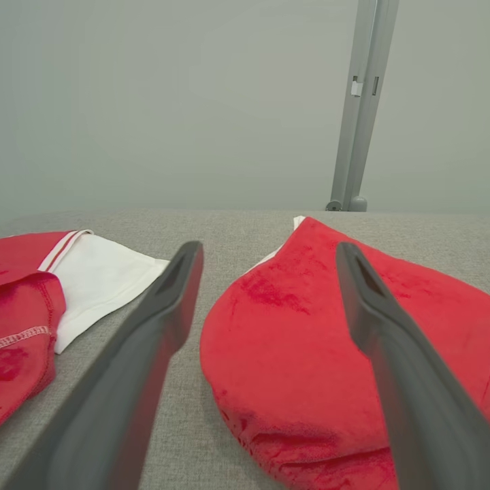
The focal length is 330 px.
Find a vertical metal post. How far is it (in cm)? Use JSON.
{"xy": [372, 21], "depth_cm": 58.3}
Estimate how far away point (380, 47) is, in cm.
61.0
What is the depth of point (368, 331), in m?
0.08
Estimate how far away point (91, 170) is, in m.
0.72
